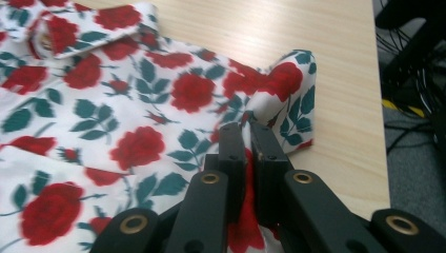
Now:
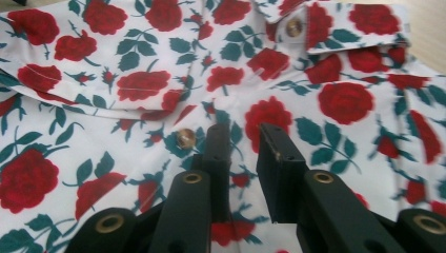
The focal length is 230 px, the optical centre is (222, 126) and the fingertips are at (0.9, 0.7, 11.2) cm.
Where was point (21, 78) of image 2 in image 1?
out of view
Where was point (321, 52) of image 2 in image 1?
[71, 55]
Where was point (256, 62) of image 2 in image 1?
[11, 82]
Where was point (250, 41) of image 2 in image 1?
[13, 65]
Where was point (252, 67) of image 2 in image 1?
[7, 87]
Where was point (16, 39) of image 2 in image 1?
out of view
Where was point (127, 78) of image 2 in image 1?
out of view
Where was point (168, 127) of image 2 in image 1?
out of view
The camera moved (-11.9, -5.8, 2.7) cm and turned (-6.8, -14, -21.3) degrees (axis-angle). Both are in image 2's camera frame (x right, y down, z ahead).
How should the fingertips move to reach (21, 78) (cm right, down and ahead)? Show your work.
Match in image 1: out of view, so can't triangulate
Depth ~ 15.2 cm
Right of the camera ~ -13.5 cm
Down from the camera ~ -3.2 cm
Offset = (right, down, depth) - fingertips = (-13.5, -3.2, 15.2) - (0.9, 0.7, 11.2) = (-14.4, -3.9, 4.0) cm
Would closing now pinch that exact spot? no
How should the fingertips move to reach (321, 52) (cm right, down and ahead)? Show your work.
Match in image 1: (71, 55)
Lens distortion: small
Without the rotation = (71, 55) rotated by (6.8, 14, 21.3) degrees = (172, -5)
Shift in x = 172 - 321 = -149 px
Pixels from centre = 172 - 222 = -50 px
Depth = (focal length * move right - pixels from centre * move ahead) / shift = (230 * (-11.9) - (-50) * 2.7) / (-149) = (-2737 - (-135)) / (-149) = -2602 / (-149) = 17.5 cm
Right of the camera = (x - centre x) * depth / focal length = (321 - 222) * 17.5 / 230 = 7.5 cm
Down from the camera = (y - centre y) * depth / focal length = (52 - 126) * 17.5 / 230 = -5.6 cm
Offset = (right, down, depth) - fingertips = (7.5, -5.6, 17.5) - (0.9, 0.7, 11.2) = (6.6, -6.3, 6.3) cm
Would closing now pinch that exact spot? no
